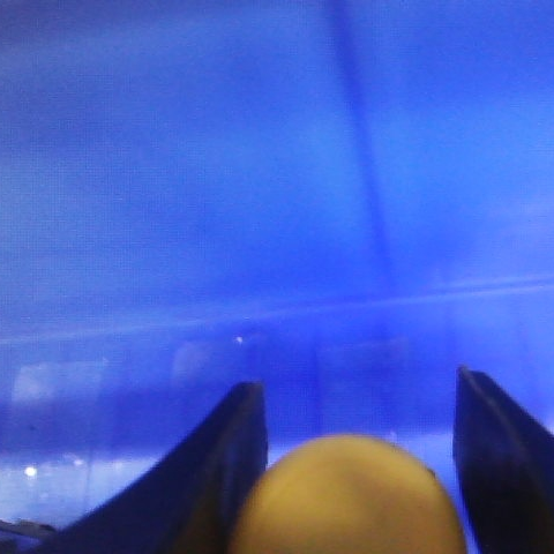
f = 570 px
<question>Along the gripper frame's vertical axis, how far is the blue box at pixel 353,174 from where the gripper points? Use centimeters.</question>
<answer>The up/down move of the end effector in its own frame that lines it up with the blue box at pixel 353,174 is 4.4 centimeters up.</answer>
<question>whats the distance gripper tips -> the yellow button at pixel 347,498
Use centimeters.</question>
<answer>The fingertips are 2.4 centimeters from the yellow button at pixel 347,498.</answer>
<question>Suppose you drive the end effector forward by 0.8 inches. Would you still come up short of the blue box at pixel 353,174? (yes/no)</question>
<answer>yes</answer>
